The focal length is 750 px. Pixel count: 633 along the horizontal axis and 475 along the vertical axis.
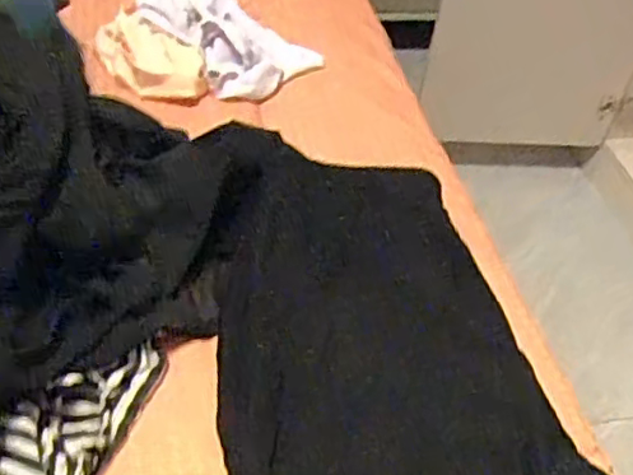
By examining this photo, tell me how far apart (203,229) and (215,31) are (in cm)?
34.3

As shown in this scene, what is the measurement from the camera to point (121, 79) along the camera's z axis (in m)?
0.89

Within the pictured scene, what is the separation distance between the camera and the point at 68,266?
0.60 meters

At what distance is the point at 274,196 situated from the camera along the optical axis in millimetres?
702

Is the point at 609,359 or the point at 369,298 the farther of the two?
the point at 609,359

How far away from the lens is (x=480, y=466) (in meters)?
0.55

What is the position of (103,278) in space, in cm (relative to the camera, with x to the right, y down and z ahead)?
(-17.8, 3.4, 61.9)

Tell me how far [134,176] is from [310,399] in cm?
25.1

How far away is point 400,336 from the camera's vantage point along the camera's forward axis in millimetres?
638

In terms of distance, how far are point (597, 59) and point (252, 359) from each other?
1.13 meters

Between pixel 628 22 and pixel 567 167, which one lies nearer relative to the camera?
pixel 628 22

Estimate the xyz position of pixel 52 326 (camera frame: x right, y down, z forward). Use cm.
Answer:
(-20.6, 7.0, 57.7)

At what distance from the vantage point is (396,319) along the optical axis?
25.60 inches

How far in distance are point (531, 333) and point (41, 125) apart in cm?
99.0

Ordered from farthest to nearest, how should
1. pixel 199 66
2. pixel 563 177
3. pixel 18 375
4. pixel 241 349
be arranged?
pixel 563 177
pixel 199 66
pixel 241 349
pixel 18 375

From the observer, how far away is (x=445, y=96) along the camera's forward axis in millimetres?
1394

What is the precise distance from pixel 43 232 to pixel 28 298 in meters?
0.06

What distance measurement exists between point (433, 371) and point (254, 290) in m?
0.17

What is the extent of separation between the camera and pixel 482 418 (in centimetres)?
58.3

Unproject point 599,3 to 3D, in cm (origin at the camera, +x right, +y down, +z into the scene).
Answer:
(50.2, -41.6, 135.8)

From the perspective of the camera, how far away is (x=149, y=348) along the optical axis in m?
0.59

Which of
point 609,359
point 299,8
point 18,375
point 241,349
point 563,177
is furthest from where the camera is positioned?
point 563,177

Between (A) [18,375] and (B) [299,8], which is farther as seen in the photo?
(B) [299,8]
